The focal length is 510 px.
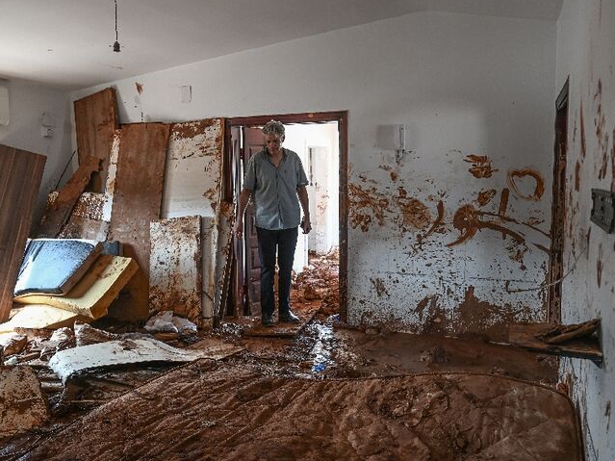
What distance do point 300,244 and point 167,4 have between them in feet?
13.4

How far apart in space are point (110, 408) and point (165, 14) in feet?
8.25

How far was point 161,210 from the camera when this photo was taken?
16.0 feet

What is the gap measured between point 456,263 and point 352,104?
1538 millimetres

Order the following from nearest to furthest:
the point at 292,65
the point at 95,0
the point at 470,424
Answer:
the point at 470,424 < the point at 95,0 < the point at 292,65

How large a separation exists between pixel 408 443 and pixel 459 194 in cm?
268

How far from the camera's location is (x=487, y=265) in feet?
13.1

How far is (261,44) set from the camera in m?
4.40

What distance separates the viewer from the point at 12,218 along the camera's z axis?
186 inches

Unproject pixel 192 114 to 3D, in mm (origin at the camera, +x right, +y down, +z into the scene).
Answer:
(-1098, -1105, 4832)

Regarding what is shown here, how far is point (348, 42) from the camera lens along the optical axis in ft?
13.7

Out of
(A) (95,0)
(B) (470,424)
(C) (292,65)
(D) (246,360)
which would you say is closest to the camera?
(B) (470,424)

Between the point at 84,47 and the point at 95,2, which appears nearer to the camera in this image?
the point at 95,2

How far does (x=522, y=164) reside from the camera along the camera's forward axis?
12.5ft

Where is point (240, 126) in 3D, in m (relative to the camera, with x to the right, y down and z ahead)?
(-0.62, -0.96, 4.72)

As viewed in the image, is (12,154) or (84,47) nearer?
(84,47)

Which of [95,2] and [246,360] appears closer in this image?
[95,2]

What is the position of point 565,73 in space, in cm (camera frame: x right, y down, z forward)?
(148, -90, 296)

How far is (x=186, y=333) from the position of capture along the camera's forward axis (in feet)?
14.2

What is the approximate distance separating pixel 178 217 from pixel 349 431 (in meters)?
3.40

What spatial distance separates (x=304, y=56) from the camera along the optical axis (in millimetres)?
4347

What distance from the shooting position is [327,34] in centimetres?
424

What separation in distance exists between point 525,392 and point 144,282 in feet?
12.8
